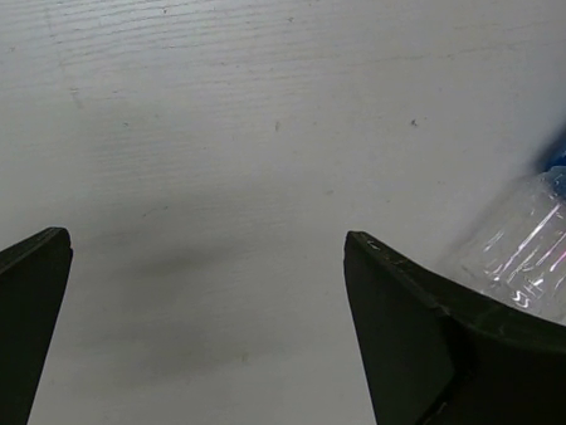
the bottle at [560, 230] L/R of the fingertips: right
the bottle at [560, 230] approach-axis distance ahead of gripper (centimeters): 11
